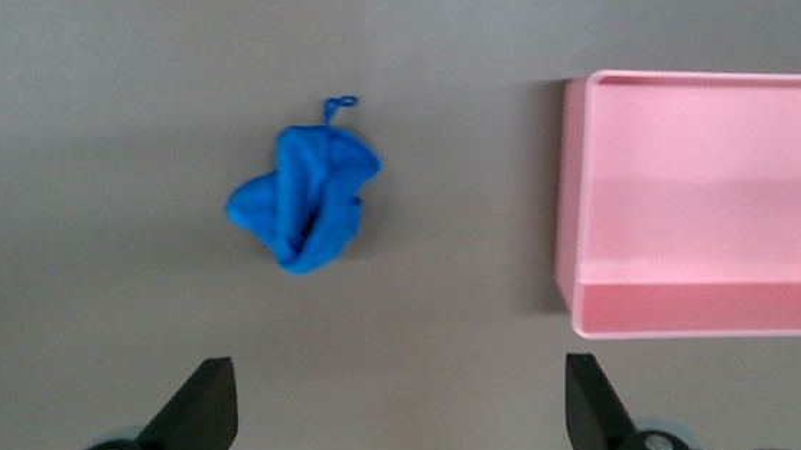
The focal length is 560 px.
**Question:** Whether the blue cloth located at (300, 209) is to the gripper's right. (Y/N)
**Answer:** N.

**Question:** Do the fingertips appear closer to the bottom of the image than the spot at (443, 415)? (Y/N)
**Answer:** N.

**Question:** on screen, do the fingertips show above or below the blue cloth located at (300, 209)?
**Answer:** Below.

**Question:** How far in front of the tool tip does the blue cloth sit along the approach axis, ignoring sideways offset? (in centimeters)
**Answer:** 35.6

